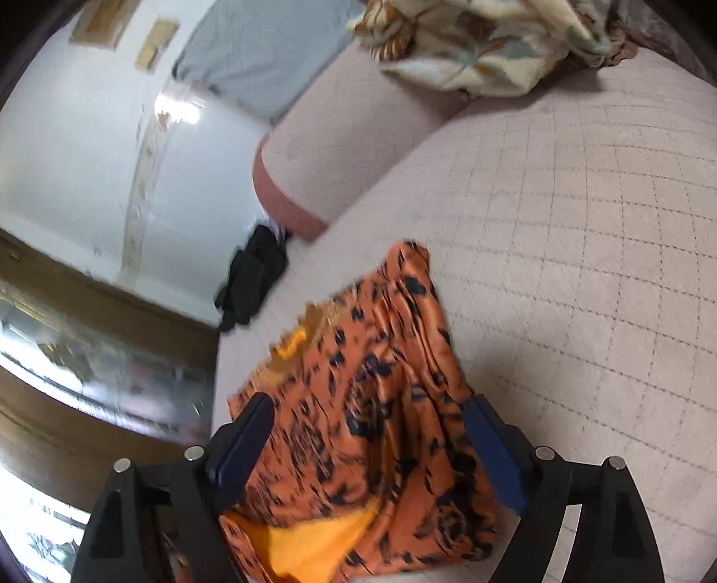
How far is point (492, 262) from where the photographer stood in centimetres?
23.7

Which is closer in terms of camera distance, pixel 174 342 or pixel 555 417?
pixel 555 417

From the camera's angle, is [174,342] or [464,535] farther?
[174,342]

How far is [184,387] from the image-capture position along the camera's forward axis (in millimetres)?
1001

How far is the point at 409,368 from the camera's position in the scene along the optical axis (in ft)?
0.730

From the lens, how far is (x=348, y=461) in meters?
0.234

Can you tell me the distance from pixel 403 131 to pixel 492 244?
1.012 ft

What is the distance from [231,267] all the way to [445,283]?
1.854ft

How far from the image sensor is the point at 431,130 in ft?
1.388

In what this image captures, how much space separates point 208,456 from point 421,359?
0.179 m

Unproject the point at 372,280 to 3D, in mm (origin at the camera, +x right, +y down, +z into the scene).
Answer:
(16, -13, 319)

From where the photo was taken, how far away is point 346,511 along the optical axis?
20.9cm

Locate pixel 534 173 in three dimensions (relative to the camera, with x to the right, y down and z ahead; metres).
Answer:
(0.178, -0.125, 0.228)

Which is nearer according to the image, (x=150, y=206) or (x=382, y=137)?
(x=382, y=137)

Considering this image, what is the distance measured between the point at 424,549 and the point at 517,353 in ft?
0.542

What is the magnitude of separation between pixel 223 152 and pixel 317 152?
36.9 cm

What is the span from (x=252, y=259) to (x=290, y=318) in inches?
7.86

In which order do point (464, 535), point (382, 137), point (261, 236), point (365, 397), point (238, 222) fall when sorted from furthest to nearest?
point (238, 222), point (261, 236), point (382, 137), point (365, 397), point (464, 535)

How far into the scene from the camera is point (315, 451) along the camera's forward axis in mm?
278

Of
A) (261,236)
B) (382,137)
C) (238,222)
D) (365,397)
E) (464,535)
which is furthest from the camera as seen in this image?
(238,222)

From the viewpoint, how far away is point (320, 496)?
24.8 cm

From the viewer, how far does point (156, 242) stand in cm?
87.4

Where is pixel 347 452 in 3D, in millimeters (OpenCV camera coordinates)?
(-11, 155, 239)
